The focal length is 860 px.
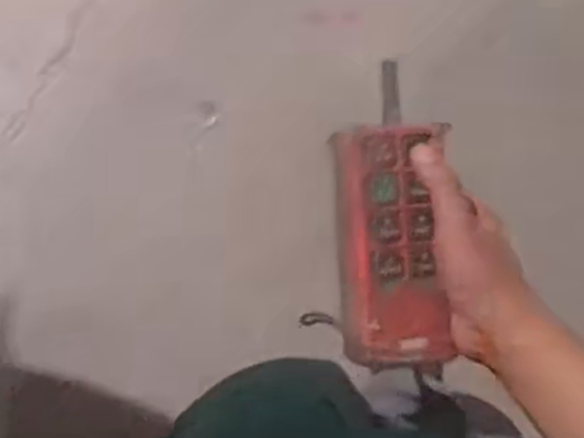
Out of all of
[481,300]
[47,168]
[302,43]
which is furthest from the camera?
[302,43]

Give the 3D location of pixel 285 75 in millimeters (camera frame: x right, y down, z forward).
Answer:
(-16, -288, 1716)

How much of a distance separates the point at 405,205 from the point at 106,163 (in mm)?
1089

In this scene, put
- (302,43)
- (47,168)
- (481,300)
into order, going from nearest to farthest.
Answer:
(481,300) < (47,168) < (302,43)

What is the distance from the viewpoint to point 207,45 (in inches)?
65.91

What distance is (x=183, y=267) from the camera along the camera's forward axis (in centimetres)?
163.5

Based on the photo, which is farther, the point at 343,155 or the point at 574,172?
the point at 574,172

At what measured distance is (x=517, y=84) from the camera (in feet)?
5.94

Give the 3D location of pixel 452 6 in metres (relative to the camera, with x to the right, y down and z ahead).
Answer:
(0.323, -0.434, 1.776)

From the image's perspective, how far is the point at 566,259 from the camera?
1.71m

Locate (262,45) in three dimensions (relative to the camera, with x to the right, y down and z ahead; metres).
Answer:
(-0.062, -0.348, 1.706)

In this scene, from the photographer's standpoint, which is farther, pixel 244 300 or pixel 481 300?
pixel 244 300

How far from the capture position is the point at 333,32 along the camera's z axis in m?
1.73

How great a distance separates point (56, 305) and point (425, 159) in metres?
1.14

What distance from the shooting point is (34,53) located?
1698mm

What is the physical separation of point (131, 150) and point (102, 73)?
0.585 ft

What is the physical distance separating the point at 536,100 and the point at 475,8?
0.23 m

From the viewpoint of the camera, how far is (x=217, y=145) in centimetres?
165.6

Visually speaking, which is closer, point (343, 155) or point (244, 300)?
point (343, 155)

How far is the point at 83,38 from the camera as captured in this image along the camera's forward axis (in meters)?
1.65

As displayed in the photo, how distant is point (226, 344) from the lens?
5.488ft

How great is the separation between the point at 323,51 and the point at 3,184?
68.0 cm

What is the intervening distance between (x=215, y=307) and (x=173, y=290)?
92 mm
